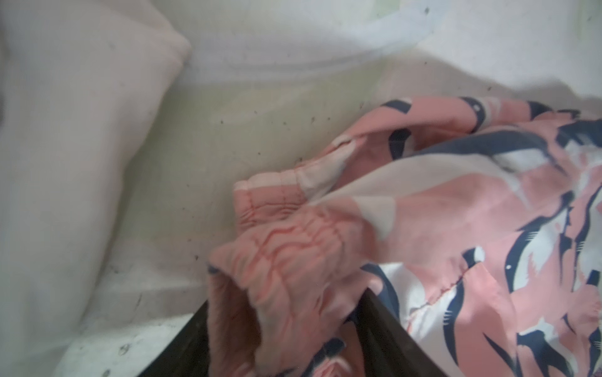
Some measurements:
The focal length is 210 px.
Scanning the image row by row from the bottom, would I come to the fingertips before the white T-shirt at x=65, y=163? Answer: Yes.
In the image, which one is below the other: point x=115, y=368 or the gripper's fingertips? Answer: In the image, point x=115, y=368 is below the gripper's fingertips.
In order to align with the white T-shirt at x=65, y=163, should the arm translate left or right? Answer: Hmm, left.
